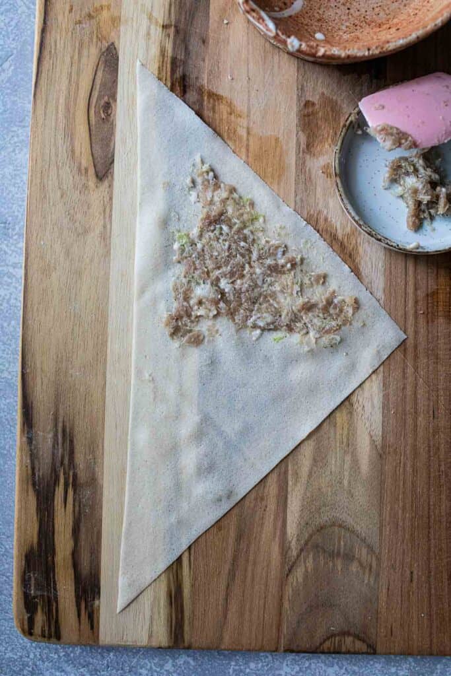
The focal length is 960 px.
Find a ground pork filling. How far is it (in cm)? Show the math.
Position in the image: (246, 275)
Edges: (181, 232), (337, 342)
Apparent size = sqrt((337 - 181)**2 + (342 - 232)**2) = 191 px
Real size ~ 9.0 cm
Distance = focal length * real size / apparent size = 960 * 9.0 / 191 = 45.2 cm
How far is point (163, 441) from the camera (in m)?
0.45
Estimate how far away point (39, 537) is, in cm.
45.1
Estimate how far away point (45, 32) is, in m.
0.45
